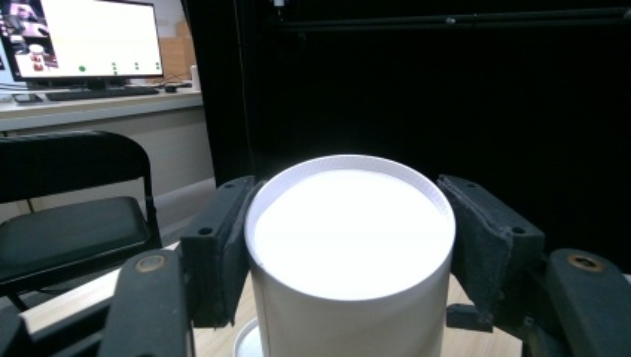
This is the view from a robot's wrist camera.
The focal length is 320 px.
pixel (101, 139) depth estimate: 0.799 meters.
pixel of the lit monitor: (90, 37)
